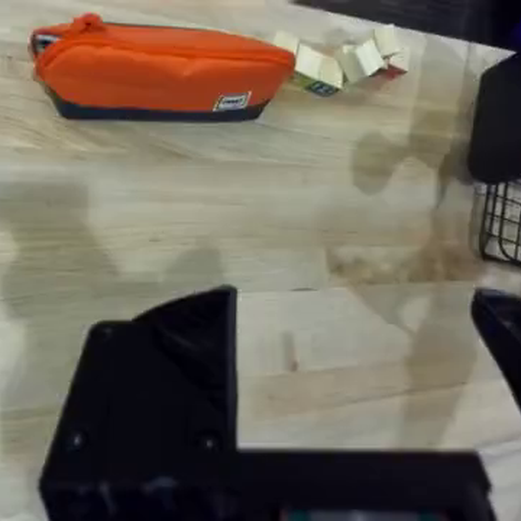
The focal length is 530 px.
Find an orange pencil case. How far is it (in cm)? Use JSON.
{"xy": [149, 73], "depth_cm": 43.1}
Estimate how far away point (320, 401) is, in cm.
59.5
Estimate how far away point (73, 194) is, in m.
0.48
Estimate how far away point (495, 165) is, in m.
0.62
